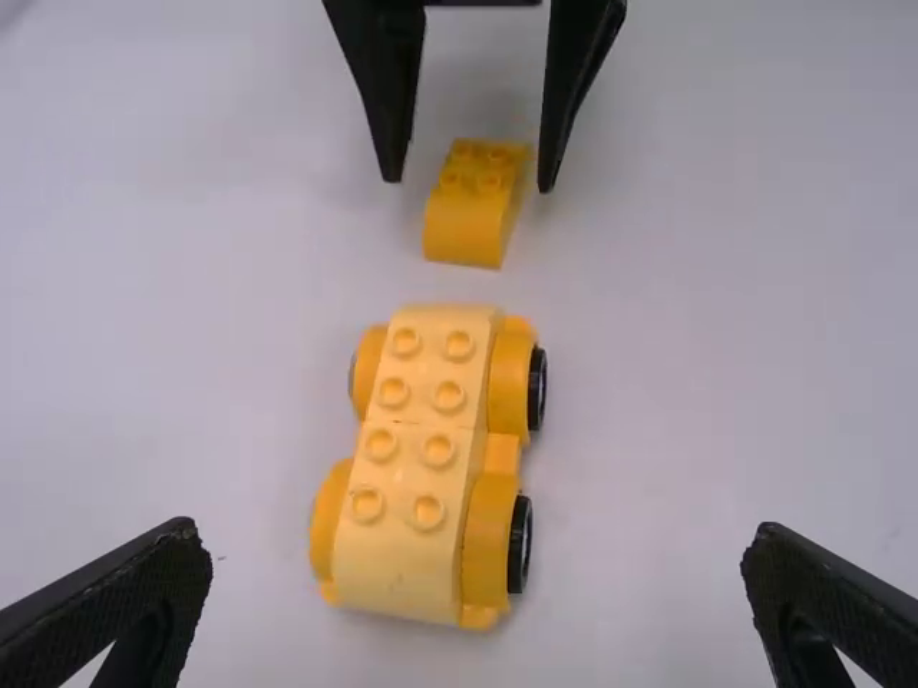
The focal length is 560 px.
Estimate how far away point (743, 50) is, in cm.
26.8
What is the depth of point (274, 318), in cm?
23.4
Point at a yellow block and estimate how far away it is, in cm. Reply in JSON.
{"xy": [476, 199], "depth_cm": 21.7}
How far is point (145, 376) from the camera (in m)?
0.23
